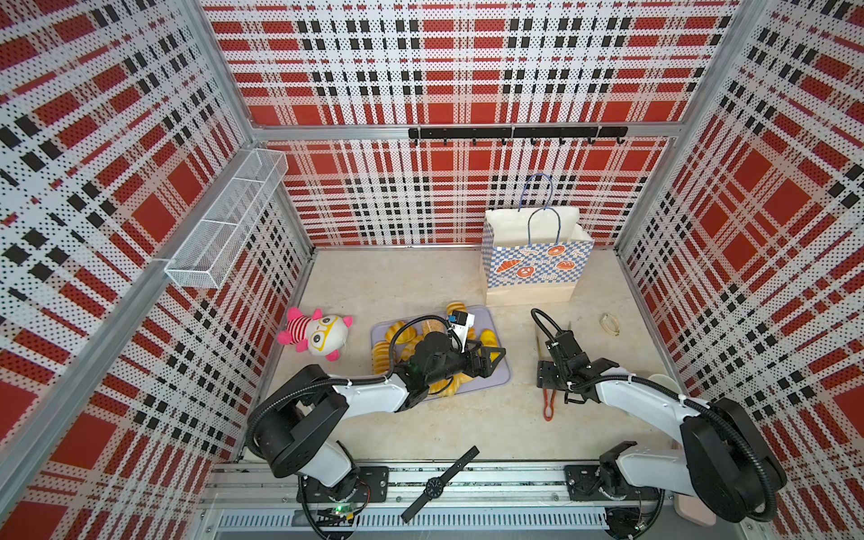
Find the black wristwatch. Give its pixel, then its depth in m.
(435, 487), 0.740 m
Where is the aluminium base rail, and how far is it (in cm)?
(491, 501), 73.4 cm
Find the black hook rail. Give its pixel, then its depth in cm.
(473, 133), 89.1 cm
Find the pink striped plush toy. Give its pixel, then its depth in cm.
(319, 333), 91.7 cm
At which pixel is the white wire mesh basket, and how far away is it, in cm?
(204, 259), 69.2 cm
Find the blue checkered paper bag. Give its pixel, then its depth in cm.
(534, 251), 88.8 cm
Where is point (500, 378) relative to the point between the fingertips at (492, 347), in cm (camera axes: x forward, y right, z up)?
8.6, 3.2, -10.2
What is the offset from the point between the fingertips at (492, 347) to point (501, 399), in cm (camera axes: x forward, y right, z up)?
5.5, 3.2, -15.0
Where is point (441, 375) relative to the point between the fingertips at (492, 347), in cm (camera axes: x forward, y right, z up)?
-10.4, -12.3, -3.9
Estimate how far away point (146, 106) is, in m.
0.62
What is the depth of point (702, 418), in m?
0.46
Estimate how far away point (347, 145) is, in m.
0.96
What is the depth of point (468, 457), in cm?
78.8
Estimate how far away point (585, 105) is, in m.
0.88
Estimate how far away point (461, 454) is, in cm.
79.3
